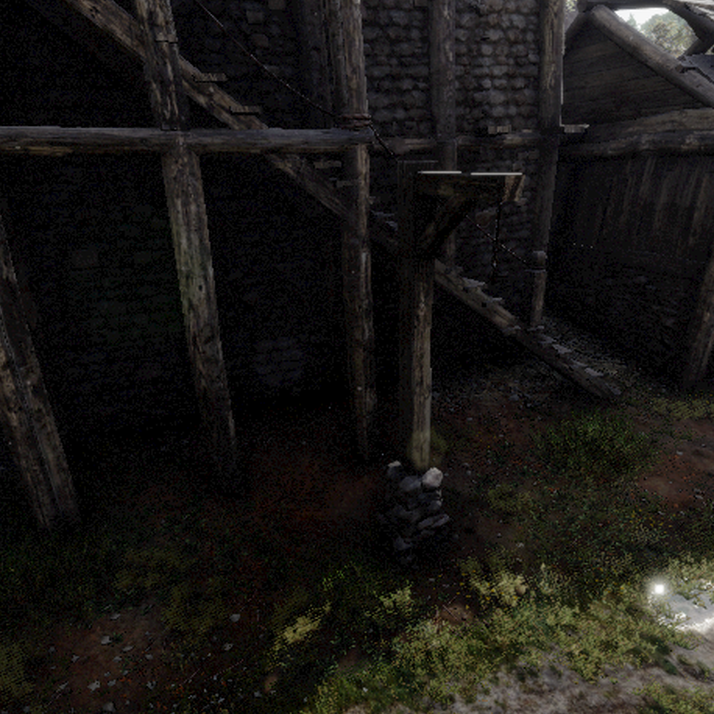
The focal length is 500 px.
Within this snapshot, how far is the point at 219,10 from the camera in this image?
807cm

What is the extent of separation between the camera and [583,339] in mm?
13157

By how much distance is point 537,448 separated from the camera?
9.11 metres

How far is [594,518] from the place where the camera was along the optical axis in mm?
7148

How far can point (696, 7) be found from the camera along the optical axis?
1136 centimetres

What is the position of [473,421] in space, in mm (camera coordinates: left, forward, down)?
(-2339, 9904, 1356)

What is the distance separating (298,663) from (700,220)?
11.5 meters

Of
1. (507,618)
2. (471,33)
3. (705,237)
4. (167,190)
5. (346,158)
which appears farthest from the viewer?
(705,237)

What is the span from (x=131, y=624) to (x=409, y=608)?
324cm

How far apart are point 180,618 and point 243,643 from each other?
80 cm

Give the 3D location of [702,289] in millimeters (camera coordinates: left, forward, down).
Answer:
(-7291, 10657, -1357)

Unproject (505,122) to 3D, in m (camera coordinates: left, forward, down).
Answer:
(-2.92, 10.31, -4.50)

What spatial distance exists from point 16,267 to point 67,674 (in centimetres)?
587

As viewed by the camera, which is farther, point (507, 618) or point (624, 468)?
point (624, 468)

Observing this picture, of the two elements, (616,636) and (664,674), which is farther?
(616,636)

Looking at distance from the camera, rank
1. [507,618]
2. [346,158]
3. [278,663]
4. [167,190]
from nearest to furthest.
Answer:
[278,663] < [507,618] < [167,190] < [346,158]

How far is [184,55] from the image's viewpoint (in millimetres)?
8047

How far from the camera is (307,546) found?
6.73 meters

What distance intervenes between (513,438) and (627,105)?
8851 millimetres

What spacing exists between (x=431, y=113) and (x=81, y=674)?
999 centimetres

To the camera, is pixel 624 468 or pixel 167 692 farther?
pixel 624 468

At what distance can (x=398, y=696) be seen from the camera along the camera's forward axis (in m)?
4.57

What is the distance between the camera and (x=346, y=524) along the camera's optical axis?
7170 mm
